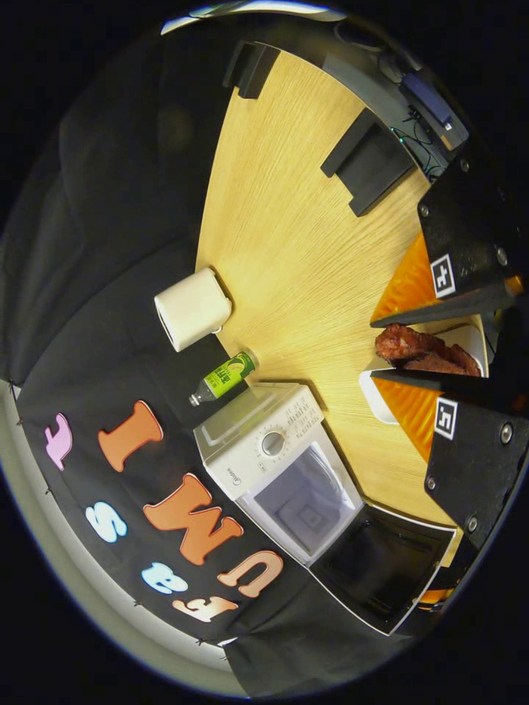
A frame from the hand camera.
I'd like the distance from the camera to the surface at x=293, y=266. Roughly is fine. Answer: 27 cm
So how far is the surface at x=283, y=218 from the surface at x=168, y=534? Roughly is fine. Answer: 100 cm
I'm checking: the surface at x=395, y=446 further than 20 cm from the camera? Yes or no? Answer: yes
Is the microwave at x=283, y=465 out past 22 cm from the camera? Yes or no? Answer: yes
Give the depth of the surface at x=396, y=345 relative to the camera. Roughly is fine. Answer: 10 cm
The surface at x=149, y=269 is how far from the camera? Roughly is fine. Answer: 72 cm
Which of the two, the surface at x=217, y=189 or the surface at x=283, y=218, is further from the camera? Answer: the surface at x=217, y=189
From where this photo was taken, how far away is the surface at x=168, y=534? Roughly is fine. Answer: 60 cm
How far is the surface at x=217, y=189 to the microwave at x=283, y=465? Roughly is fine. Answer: 46 cm
